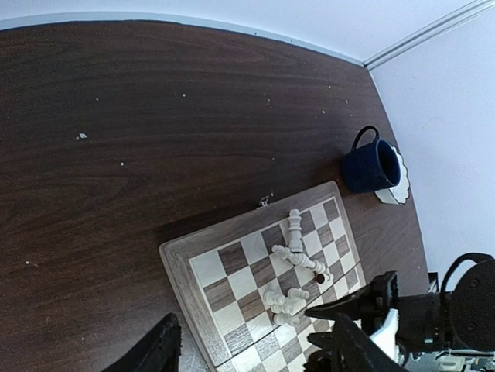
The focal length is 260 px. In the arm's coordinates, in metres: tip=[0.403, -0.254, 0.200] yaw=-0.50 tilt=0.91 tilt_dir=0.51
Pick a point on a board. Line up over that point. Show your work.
Board: pixel (222, 266)
Going straight down, the gripper lands at: (152, 291)
Error right in the image ~ 0.069 m
Error up in the image ~ 0.030 m
Image right, in the arm's axes = (cos(yaw), sin(yaw)) = (cos(-0.50), sin(-0.50)) = (0.878, -0.479)
Image up, in the arm's axes = (-sin(yaw), cos(yaw)) = (0.479, 0.878)
Move = error right * image right + error up * image up = 0.069 * (0.878, -0.479) + 0.030 * (0.479, 0.878) = (0.075, -0.007) m
New position = tip + move = (0.403, -0.254) + (0.075, -0.007) = (0.478, -0.261) m
Length of the move = sqrt(0.075**2 + (-0.007)**2) = 0.075 m
Lined up before the move (within 0.02 m)? 0.075 >= 0.02, so no
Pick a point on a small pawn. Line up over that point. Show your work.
Small pawn: pixel (281, 319)
Going straight down, the gripper lands at: (152, 291)
Error right in the image ~ 0.151 m
Error up in the image ~ -0.035 m
Image right, in the arm's axes = (cos(yaw), sin(yaw)) = (cos(-0.50), sin(-0.50)) = (0.878, -0.479)
Image up, in the arm's axes = (-sin(yaw), cos(yaw)) = (0.479, 0.878)
Move = error right * image right + error up * image up = 0.151 * (0.878, -0.479) + (-0.035) * (0.479, 0.878) = (0.116, -0.103) m
New position = tip + move = (0.403, -0.254) + (0.116, -0.103) = (0.519, -0.357) m
Length of the move = sqrt(0.116**2 + (-0.103)**2) = 0.155 m
Lined up before the move (within 0.02 m)? 0.155 >= 0.02, so no
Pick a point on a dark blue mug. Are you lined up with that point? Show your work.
Dark blue mug: pixel (370, 167)
Going straight down, the gripper lands at: (152, 291)
Error right in the image ~ 0.312 m
Error up in the image ~ 0.191 m
Image right, in the arm's axes = (cos(yaw), sin(yaw)) = (cos(-0.50), sin(-0.50)) = (0.878, -0.479)
Image up, in the arm's axes = (-sin(yaw), cos(yaw)) = (0.479, 0.878)
Move = error right * image right + error up * image up = 0.312 * (0.878, -0.479) + 0.191 * (0.479, 0.878) = (0.365, 0.018) m
New position = tip + move = (0.403, -0.254) + (0.365, 0.018) = (0.768, -0.236) m
Length of the move = sqrt(0.365**2 + 0.018**2) = 0.365 m
Lined up (within 0.02 m)? 0.365 >= 0.02, so no
